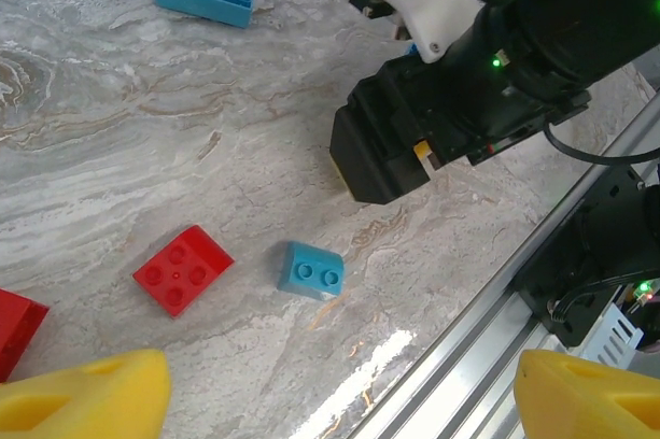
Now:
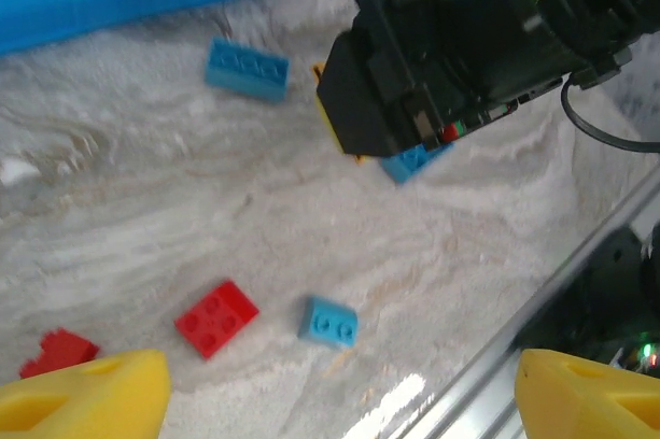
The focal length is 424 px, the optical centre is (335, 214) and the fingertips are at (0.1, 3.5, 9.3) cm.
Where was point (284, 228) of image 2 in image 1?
[257, 169]
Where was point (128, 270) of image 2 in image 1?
[76, 220]
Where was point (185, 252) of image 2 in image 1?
[144, 198]
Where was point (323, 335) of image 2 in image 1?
[306, 285]
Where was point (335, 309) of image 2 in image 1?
[318, 256]
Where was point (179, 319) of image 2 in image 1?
[139, 272]
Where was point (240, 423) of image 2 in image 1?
[217, 384]
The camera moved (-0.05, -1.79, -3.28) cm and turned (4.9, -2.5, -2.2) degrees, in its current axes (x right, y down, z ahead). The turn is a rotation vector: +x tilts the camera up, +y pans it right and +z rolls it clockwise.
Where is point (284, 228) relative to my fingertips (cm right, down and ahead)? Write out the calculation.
In image 1: (257, 169)
Lens distortion: small
Corrected for the turn = (257, 169) rotated by (-4.9, 2.5, 2.2) degrees = (277, 203)
Shift in y = 203 − 228 = -25 px
Pixels from centre = 203 − 214 = -11 px
Depth = (focal length × move down − pixels from centre × move ahead) ÷ shift = (424 × (-1.79) − (-11) × (-3.28)) ÷ (-25) = (-758.96 − 36.08) ÷ (-25) = -795.04 ÷ (-25) = 31.8 cm
Right of the camera = (x − centre x) × depth ÷ focal length = (284 − 335) × 31.8 ÷ 424 = -3.8 cm
Down from the camera = (y − centre y) × depth ÷ focal length = (228 − 214) × 31.8 ÷ 424 = 1.1 cm
Offset = (right, down, depth) − fingertips = (-3.8, 1.1, 31.8) − (0.1, 3.5, 9.3) = (-3.9, -2.4, 22.5) cm
If I closed now, would that point be between the fingertips? no
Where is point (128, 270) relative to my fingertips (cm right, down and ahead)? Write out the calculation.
In image 1: (76, 220)
Lens distortion: small
Corrected for the turn = (76, 220) rotated by (-4.9, 2.5, 2.2) degrees = (99, 246)
Shift in x = 99 − 128 = -29 px
Pixels from centre = 99 − 335 = -236 px
Depth = (focal length × move right − pixels from centre × move ahead) ÷ shift = (424 × (-0.05) − (-236) × (-3.28)) ÷ (-29) = (-21.2 − 774.08) ÷ (-29) = -795.28 ÷ (-29) = 27.4 cm
Right of the camera = (x − centre x) × depth ÷ focal length = (128 − 335) × 27.4 ÷ 424 = -13.4 cm
Down from the camera = (y − centre y) × depth ÷ focal length = (270 − 214) × 27.4 ÷ 424 = 3.6 cm
Offset = (right, down, depth) − fingertips = (-13.4, 3.6, 27.4) − (0.1, 3.5, 9.3) = (-13.5, 0.1, 18.1) cm
If I closed now, would that point be between the fingertips? no
